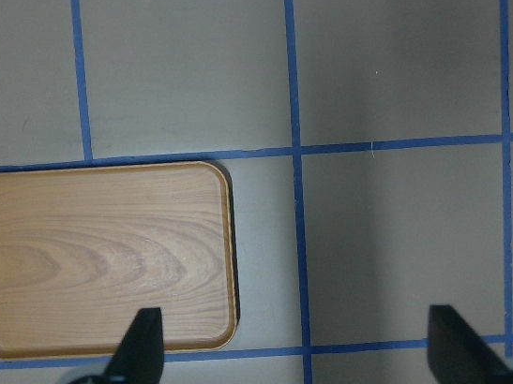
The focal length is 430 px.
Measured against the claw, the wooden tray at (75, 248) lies left.
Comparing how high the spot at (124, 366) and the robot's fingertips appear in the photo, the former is lower.
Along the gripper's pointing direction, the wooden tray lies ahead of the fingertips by 346 mm.
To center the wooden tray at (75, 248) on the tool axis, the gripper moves 229 mm to the left and 84 mm down.
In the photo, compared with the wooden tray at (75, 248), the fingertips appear lower.
